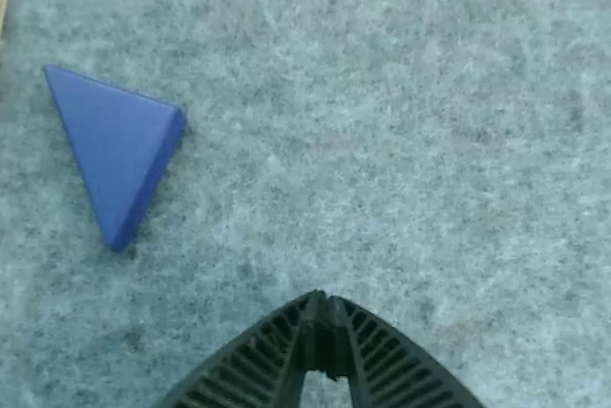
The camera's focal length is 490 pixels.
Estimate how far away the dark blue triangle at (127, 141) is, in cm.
13.9
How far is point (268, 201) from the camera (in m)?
0.152
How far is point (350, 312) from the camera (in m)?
0.119
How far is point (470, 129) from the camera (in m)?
0.156
